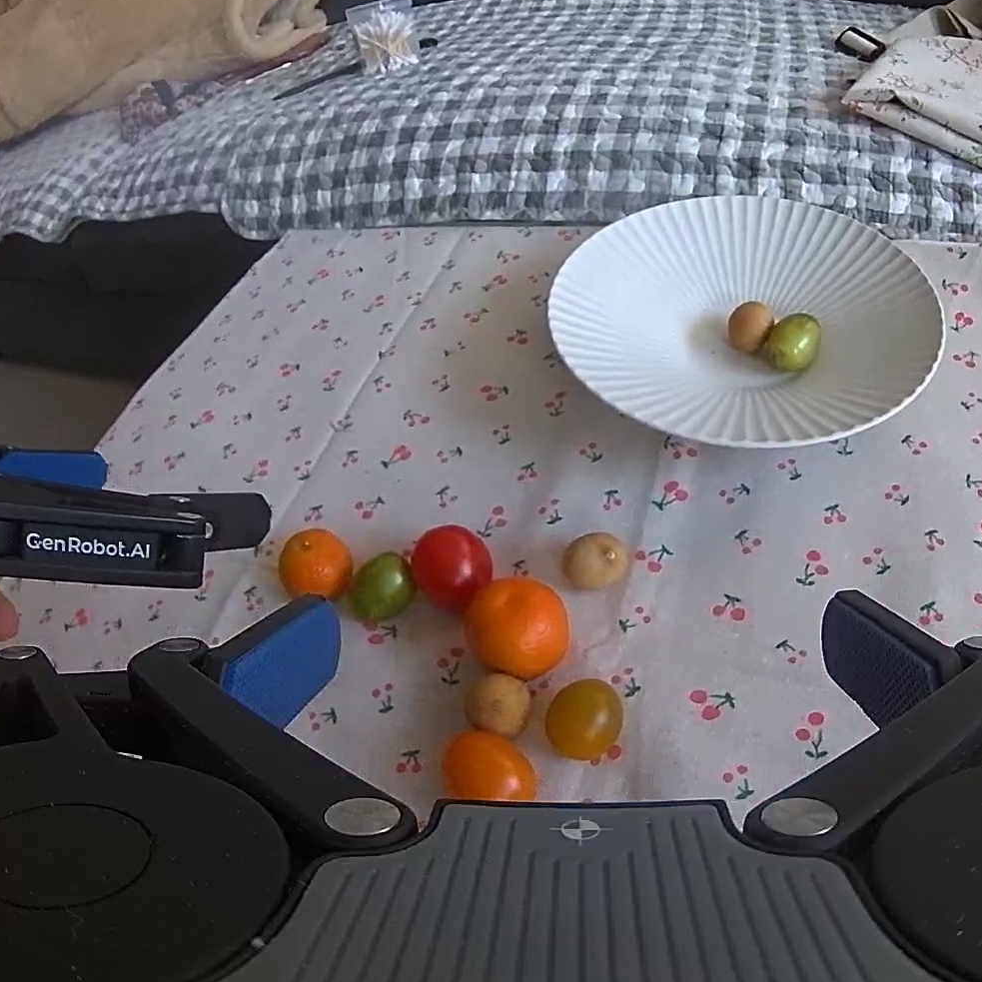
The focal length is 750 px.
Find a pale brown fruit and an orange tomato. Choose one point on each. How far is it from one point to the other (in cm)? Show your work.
Pale brown fruit: at (594, 560), depth ≈ 31.8 cm
Orange tomato: at (489, 766), depth ≈ 25.3 cm
Offset across the image ≈ 7.8 cm
Depth offset = 31.8 - 25.3 = 6.5 cm
Total distance = √(offset across the image² + depth offset²) = √(7.8² + 6.5²) = 10.2 cm
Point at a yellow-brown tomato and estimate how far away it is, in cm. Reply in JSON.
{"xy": [583, 717], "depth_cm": 26.6}
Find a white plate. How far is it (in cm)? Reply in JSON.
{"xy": [662, 288], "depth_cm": 44.6}
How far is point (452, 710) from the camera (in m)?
0.30
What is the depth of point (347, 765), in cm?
28.3
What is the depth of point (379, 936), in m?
0.04
